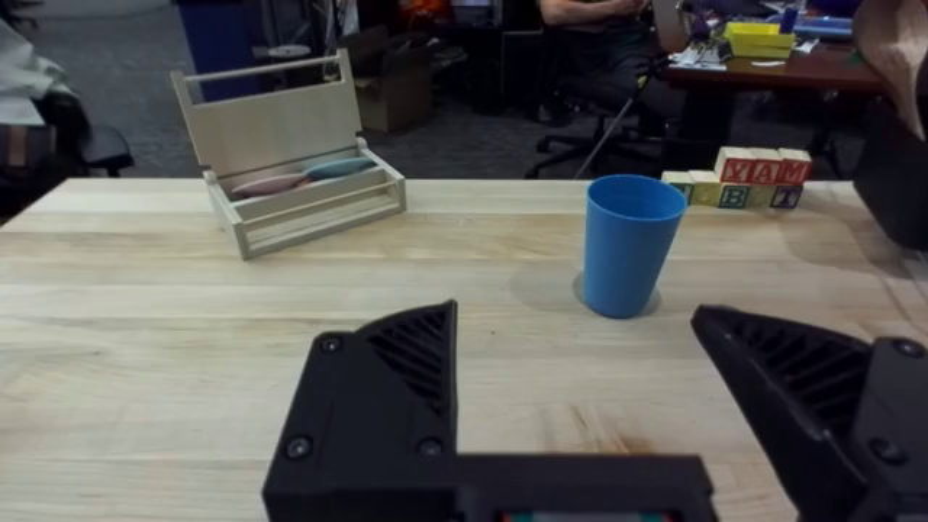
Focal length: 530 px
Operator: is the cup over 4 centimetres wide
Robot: Yes
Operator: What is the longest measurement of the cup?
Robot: Approx. 12.0 centimetres
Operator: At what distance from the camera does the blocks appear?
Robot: Approx. 58.7 centimetres
